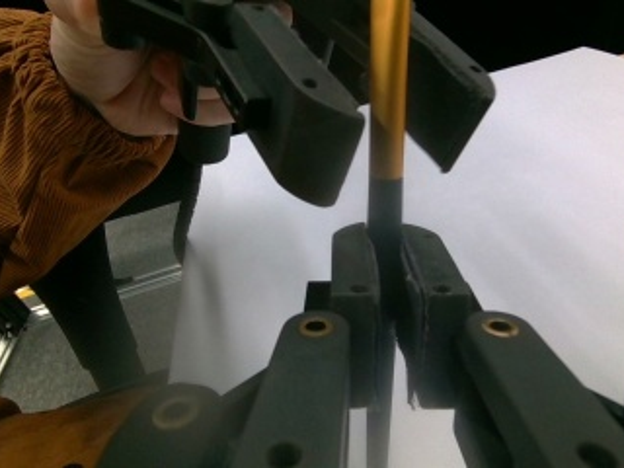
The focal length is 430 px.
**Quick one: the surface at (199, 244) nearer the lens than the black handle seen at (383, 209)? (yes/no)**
No.

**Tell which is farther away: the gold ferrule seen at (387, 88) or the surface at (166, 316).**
surface at (166, 316)

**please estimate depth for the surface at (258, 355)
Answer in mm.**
250

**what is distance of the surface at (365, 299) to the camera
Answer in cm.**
6.8

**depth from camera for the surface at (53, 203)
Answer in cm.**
27.5

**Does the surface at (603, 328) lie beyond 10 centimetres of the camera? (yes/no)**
Yes.

